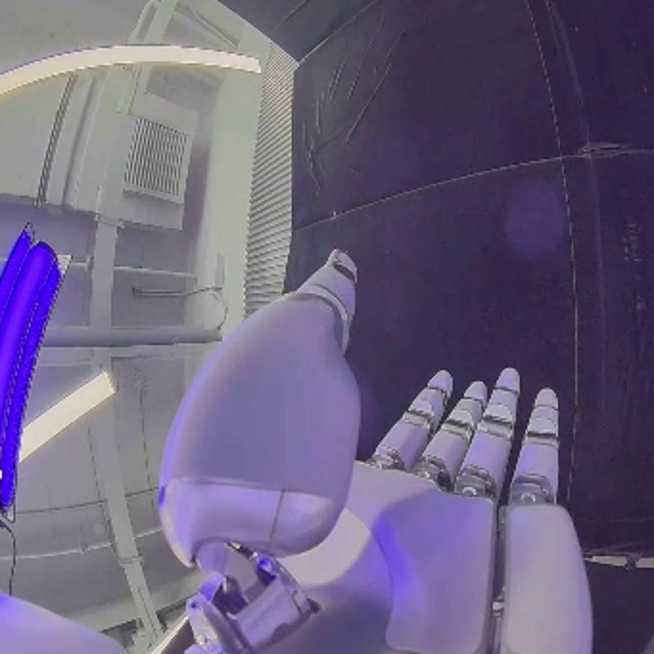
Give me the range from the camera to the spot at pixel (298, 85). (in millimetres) 1160 millimetres.
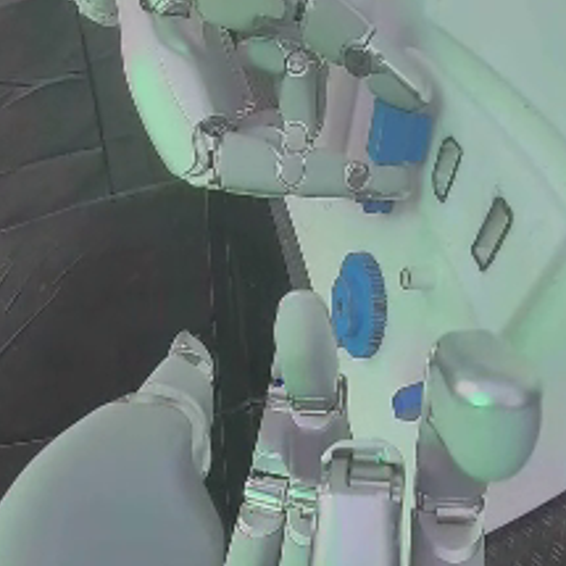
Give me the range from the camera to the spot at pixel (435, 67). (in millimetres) 166 millimetres.
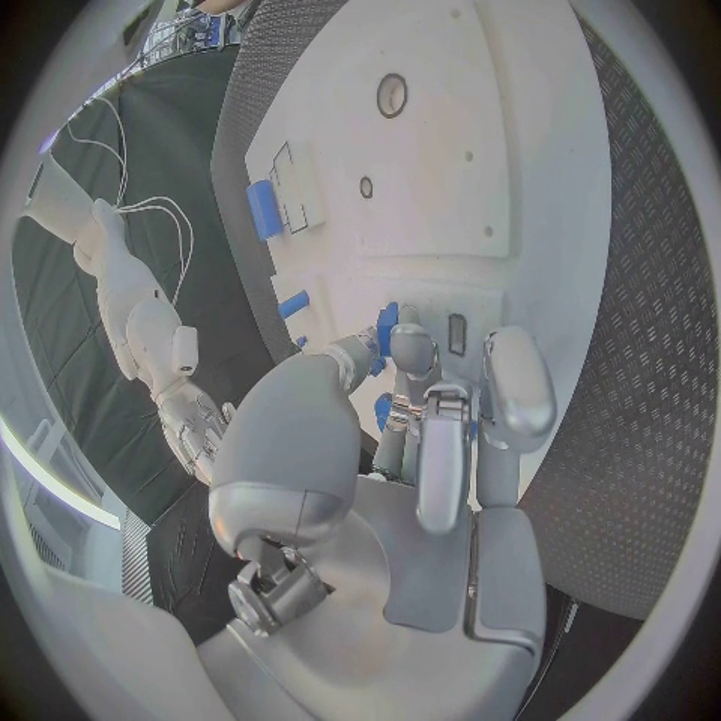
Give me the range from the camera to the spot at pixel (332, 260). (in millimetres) 192 millimetres.
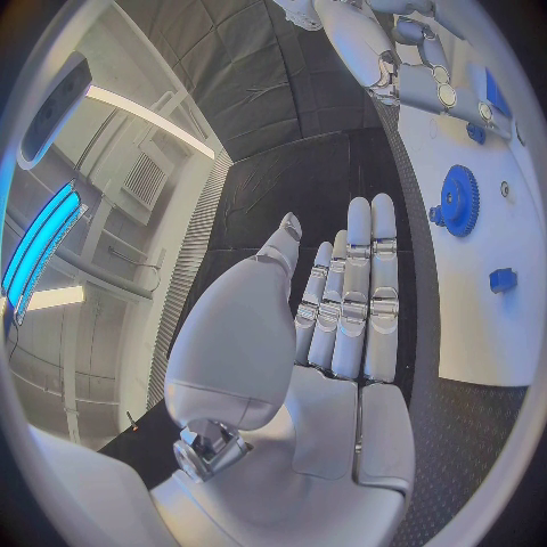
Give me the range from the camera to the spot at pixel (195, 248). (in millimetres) 1429 millimetres.
